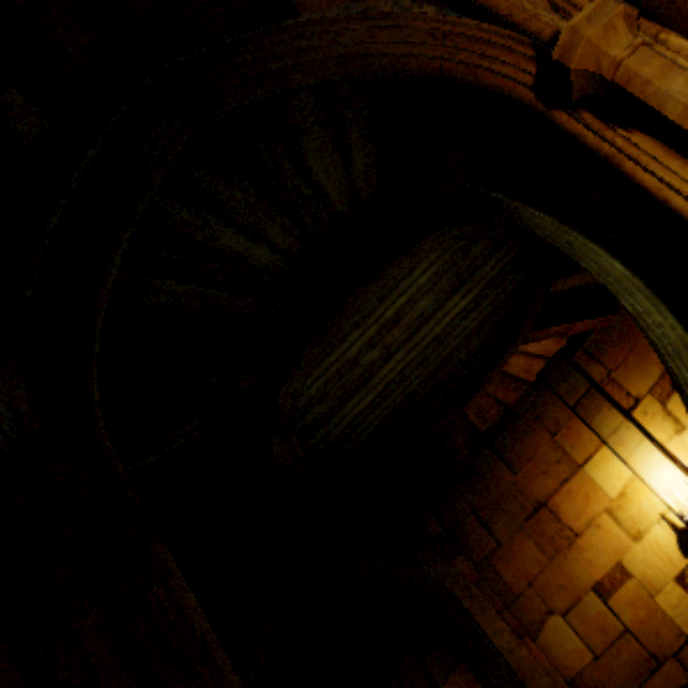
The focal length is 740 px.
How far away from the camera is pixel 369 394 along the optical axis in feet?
26.2

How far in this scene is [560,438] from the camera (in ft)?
36.4

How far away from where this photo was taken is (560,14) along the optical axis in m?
3.19

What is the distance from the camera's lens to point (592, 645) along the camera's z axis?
9.95m

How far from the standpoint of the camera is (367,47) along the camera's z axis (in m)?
3.82

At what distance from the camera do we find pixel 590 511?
10.6m

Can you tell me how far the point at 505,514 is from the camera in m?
11.0

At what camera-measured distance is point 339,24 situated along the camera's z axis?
12.5 feet

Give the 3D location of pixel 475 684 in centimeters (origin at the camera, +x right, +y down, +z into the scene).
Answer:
(194, 473, 1068)

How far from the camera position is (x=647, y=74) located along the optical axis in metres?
2.72
